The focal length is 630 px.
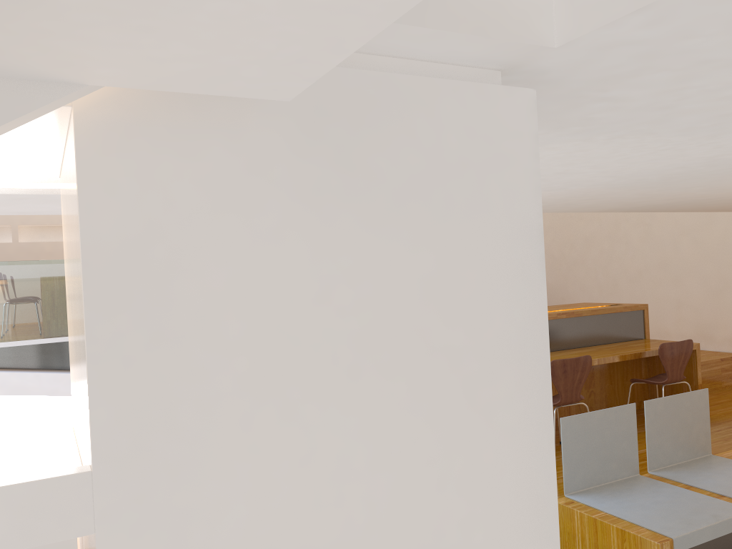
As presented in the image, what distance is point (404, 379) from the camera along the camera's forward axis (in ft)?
2.02

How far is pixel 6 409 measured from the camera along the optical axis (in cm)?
943

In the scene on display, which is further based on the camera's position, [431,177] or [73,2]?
[431,177]

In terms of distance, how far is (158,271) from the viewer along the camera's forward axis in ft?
1.68

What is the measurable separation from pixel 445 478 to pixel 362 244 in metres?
0.25

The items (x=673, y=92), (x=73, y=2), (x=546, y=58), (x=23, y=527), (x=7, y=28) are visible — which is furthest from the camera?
(x=673, y=92)

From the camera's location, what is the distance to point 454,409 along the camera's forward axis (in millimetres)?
642

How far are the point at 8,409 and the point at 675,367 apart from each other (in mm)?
9059

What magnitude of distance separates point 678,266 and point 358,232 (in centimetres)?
732

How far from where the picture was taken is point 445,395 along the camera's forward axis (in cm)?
64

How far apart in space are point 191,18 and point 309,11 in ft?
0.21

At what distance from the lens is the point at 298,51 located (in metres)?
0.41

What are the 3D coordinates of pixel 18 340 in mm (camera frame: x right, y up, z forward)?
(-3325, -634, 6073)

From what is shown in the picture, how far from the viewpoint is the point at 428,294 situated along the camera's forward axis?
0.63 meters

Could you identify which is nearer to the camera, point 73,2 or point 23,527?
point 73,2

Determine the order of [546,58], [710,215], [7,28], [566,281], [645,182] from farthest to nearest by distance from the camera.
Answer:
[566,281] > [710,215] > [645,182] > [546,58] > [7,28]

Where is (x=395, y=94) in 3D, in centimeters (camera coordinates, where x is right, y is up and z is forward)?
(3, 18, 62)

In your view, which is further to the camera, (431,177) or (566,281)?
(566,281)

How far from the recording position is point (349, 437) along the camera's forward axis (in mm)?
587

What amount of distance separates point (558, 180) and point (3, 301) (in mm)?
5875

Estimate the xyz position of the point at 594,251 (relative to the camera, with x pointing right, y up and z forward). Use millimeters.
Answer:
(2911, 287, 8081)

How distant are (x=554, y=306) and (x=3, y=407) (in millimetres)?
8105

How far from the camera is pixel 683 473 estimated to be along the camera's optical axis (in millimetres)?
2886
